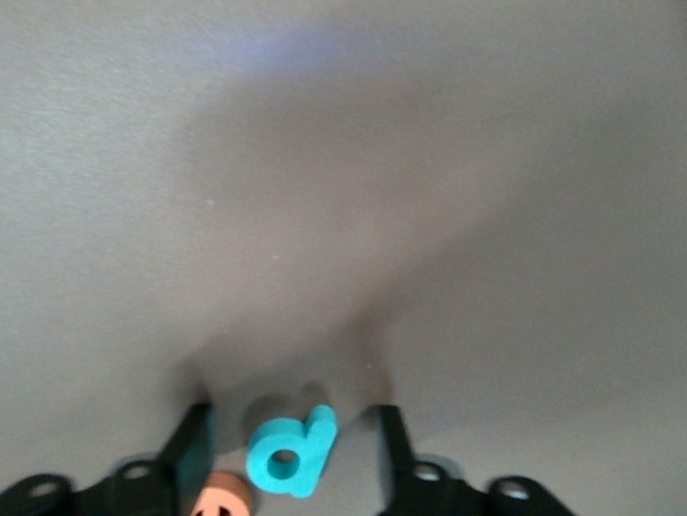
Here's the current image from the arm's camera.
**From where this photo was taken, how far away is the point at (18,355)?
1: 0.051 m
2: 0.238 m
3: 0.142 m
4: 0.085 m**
3: 0.142 m

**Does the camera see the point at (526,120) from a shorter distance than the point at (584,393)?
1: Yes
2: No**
1: Yes

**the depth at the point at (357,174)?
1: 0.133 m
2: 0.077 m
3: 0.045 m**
1: 0.133 m

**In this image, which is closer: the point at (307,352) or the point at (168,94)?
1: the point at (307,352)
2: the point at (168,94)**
2: the point at (168,94)

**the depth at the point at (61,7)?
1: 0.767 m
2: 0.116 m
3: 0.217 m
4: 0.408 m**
2: 0.116 m

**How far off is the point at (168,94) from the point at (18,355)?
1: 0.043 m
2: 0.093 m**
2: 0.093 m

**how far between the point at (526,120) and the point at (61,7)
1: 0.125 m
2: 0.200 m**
1: 0.125 m

